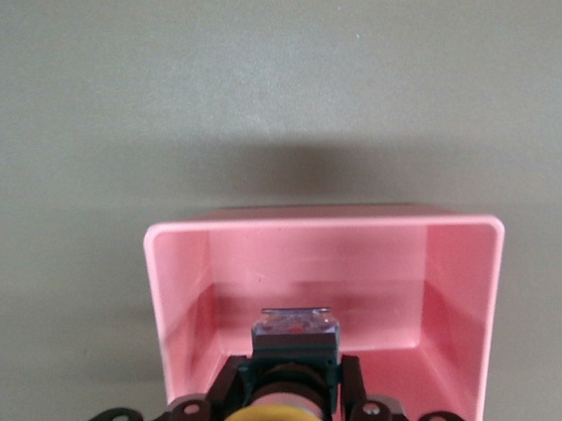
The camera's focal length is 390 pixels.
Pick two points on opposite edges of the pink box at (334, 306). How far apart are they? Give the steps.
True size ≈ 14.4 cm
Edge pixels: (151, 290), (492, 320)
Size in the image = √((492 − 151)² + (320 − 290)²) = 342 px
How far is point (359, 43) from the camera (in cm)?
20.3
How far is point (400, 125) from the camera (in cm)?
21.4
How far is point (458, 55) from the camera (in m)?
0.207
